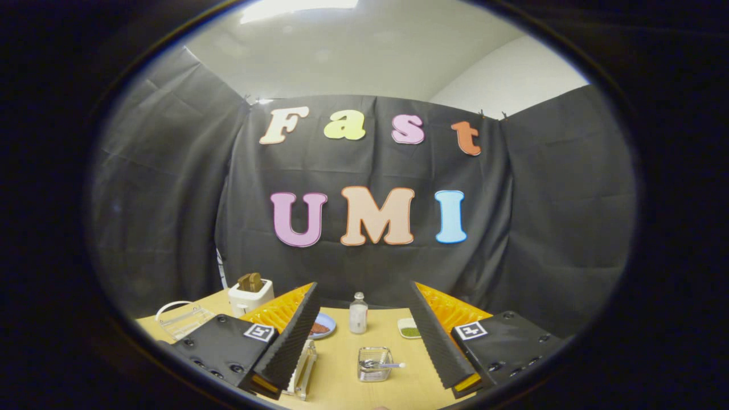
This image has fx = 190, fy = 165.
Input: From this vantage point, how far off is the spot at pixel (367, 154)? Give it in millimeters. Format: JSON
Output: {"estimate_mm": 956}
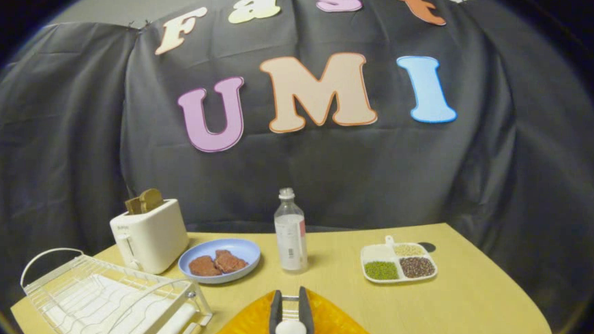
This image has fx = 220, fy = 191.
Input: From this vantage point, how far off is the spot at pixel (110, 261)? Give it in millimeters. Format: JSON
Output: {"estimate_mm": 472}
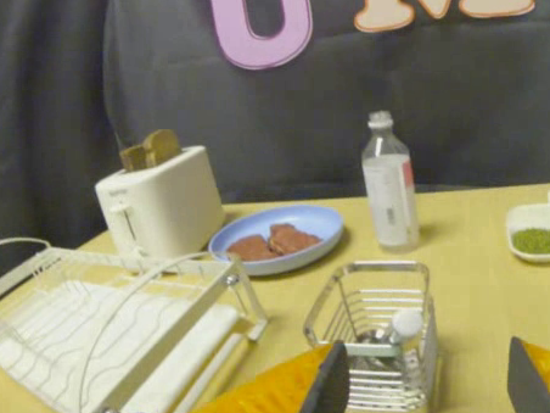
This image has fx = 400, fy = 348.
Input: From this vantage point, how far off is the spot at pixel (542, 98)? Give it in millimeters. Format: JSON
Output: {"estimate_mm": 599}
